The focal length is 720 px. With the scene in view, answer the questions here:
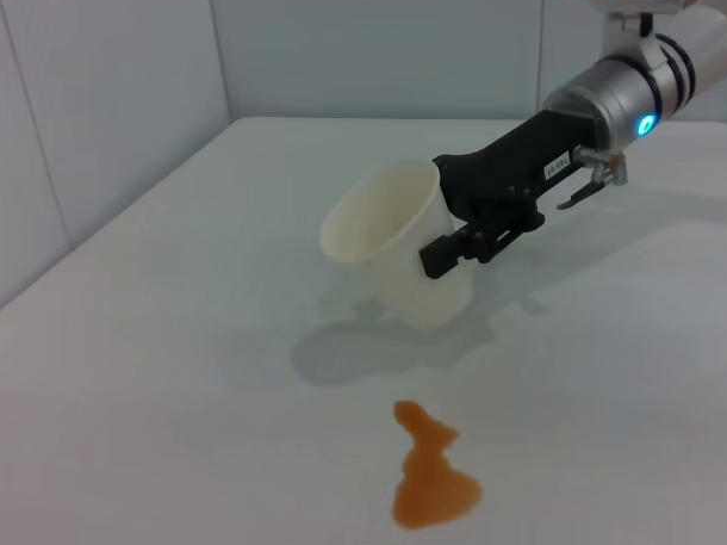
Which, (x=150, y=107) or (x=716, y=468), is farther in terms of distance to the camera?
(x=150, y=107)

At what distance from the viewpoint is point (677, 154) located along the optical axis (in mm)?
758

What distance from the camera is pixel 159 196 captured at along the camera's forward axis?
2.349 ft

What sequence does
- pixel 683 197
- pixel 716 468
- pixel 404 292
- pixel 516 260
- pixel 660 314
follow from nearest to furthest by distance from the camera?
pixel 716 468 < pixel 404 292 < pixel 660 314 < pixel 516 260 < pixel 683 197

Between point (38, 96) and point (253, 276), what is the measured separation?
221 millimetres

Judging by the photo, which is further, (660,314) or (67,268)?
(67,268)

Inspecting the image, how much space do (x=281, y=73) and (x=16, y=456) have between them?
61.7cm

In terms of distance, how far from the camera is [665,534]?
1.099 feet

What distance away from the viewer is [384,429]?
403mm

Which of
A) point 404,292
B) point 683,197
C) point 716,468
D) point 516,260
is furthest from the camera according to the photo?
point 683,197

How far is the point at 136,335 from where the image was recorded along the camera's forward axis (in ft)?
1.628

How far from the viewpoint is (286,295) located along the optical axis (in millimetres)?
537

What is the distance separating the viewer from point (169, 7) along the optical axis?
30.30 inches

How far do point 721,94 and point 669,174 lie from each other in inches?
7.28

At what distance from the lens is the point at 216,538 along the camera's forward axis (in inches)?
13.45

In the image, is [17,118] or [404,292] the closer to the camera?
[404,292]

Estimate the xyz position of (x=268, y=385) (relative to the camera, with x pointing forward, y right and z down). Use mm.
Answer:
(442, -58, 69)

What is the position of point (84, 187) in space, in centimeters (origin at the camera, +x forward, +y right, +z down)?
(63.6, -24.4, -7.4)

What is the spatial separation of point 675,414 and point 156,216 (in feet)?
1.538

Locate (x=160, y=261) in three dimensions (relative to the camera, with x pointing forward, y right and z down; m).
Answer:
(0.592, -0.166, -0.009)

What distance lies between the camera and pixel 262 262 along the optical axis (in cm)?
58.3

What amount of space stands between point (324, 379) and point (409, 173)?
0.137 meters

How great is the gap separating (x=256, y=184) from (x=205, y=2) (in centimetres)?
26.5
